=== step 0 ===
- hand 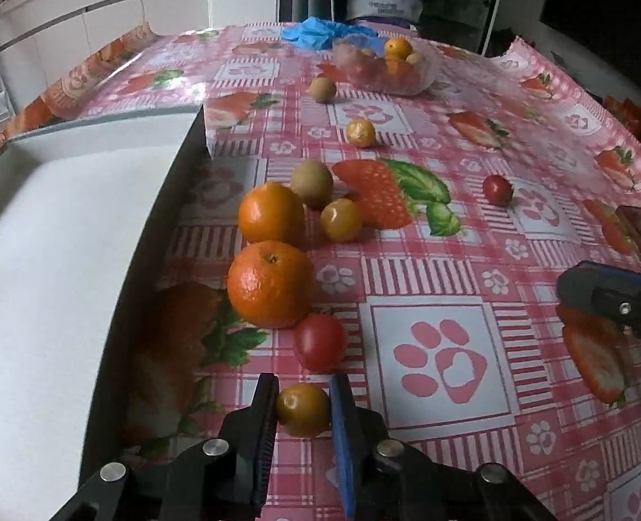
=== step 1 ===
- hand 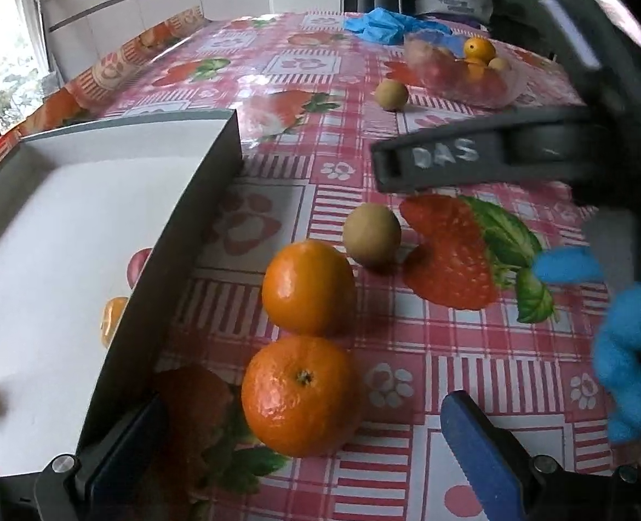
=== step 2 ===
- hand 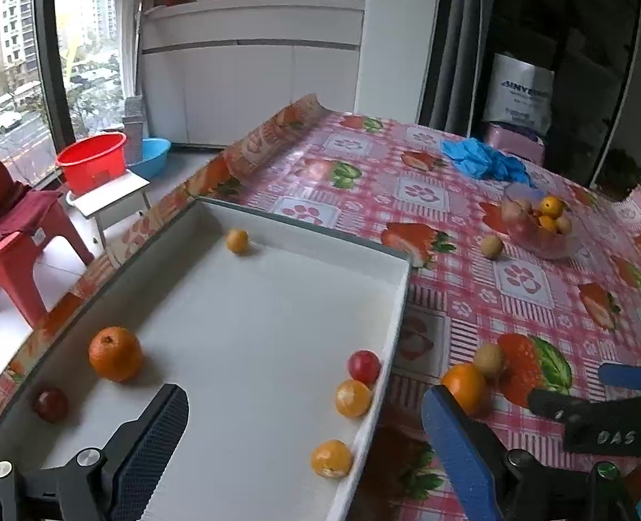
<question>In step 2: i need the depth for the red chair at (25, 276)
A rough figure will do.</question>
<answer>0.74 m.</answer>
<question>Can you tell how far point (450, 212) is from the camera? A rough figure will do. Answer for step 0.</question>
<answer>0.22 m.</answer>
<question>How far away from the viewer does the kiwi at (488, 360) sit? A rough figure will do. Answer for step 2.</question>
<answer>0.22 m.</answer>
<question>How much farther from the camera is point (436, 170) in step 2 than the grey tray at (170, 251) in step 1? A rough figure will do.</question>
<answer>0.39 m.</answer>
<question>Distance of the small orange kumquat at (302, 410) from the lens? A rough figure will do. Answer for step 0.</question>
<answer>0.10 m.</answer>
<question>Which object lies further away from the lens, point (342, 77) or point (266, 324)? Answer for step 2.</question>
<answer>Point (342, 77).</answer>
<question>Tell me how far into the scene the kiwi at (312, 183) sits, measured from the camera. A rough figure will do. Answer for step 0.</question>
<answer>0.19 m.</answer>
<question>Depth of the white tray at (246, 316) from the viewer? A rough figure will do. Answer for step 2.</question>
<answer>0.25 m.</answer>
